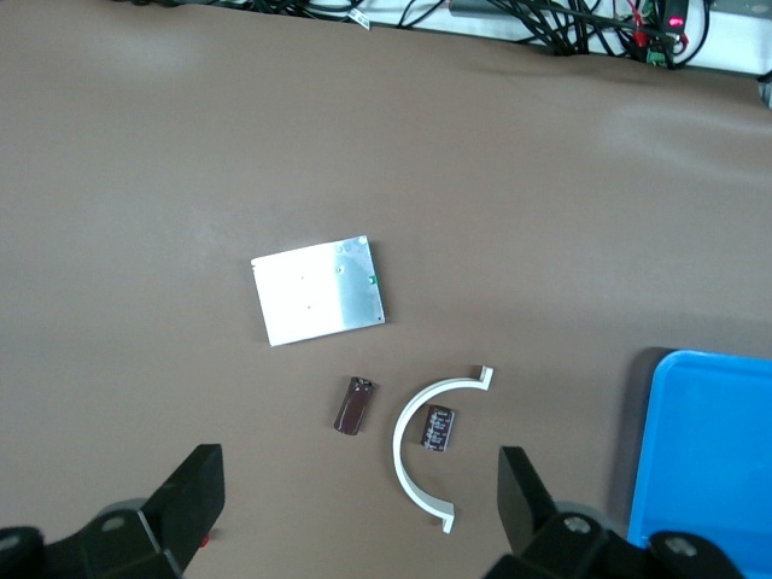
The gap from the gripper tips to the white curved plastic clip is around 43.2 centimeters.
